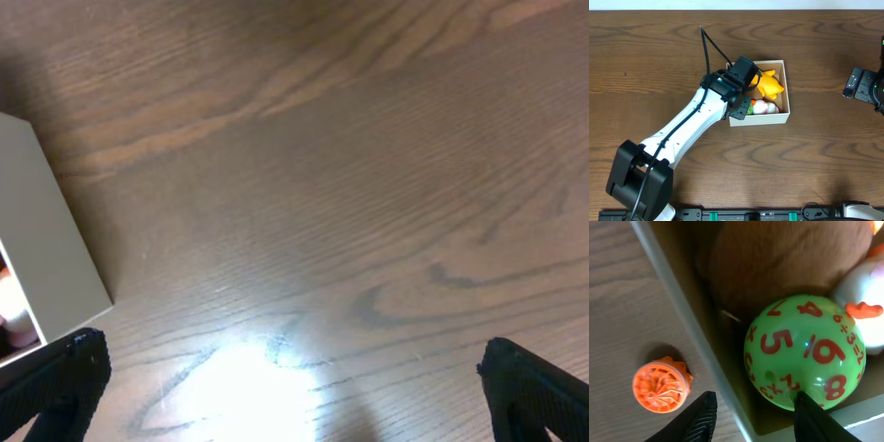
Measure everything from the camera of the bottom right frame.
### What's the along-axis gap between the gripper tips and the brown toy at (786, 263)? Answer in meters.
0.046 meters

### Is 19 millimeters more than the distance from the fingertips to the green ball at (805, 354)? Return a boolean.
false

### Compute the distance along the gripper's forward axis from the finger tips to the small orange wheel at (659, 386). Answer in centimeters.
7.1 centimeters

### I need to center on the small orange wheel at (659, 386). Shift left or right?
left

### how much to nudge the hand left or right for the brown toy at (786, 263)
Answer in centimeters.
2.1 centimeters to the right

